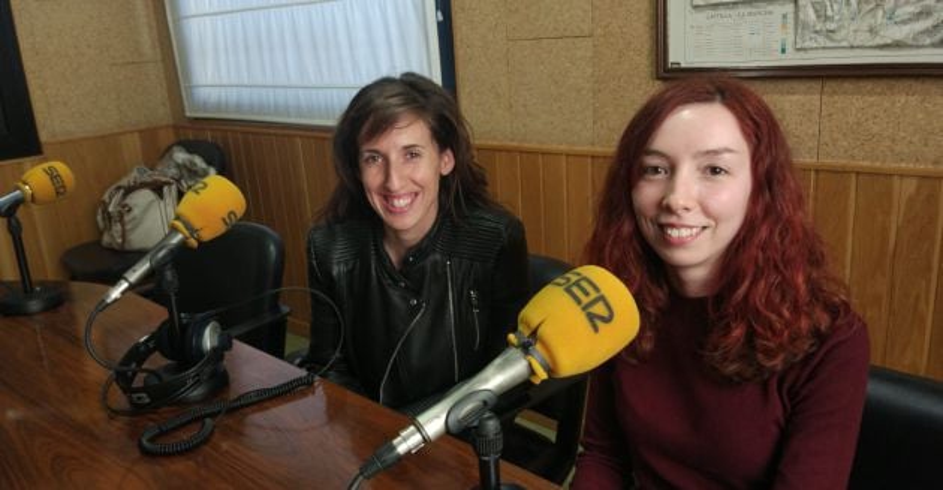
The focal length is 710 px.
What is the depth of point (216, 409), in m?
1.276
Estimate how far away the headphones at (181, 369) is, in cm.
136.4
